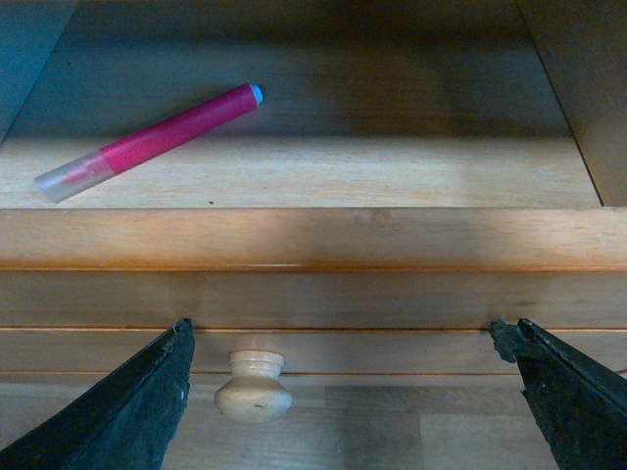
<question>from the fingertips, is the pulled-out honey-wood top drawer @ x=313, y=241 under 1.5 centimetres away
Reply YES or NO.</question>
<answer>NO</answer>
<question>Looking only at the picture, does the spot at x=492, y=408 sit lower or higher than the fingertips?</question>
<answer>lower</answer>
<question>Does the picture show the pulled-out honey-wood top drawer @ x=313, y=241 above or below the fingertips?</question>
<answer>above</answer>
